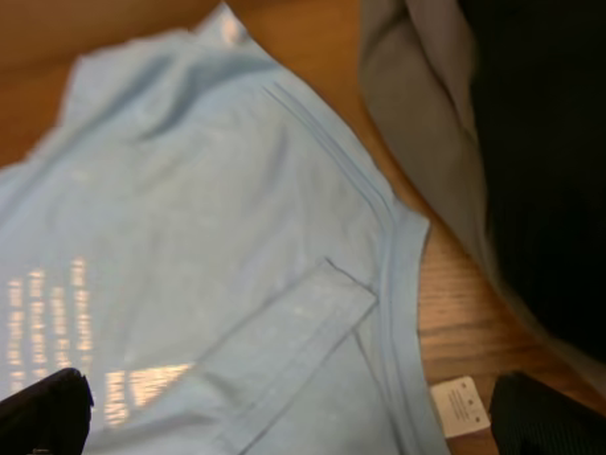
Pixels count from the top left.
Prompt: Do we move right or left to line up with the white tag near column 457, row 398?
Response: Right

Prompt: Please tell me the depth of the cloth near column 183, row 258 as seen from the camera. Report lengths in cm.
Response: ~30 centimetres

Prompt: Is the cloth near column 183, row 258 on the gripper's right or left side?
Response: Left

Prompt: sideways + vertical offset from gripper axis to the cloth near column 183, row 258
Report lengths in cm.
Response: Left 8 centimetres and down 7 centimetres

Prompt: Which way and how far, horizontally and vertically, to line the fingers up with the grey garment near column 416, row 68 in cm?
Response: Right 7 centimetres and up 6 centimetres

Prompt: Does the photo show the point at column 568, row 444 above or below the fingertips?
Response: Below

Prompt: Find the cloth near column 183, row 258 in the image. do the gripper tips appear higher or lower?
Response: Lower

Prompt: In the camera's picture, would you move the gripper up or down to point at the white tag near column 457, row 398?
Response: Down

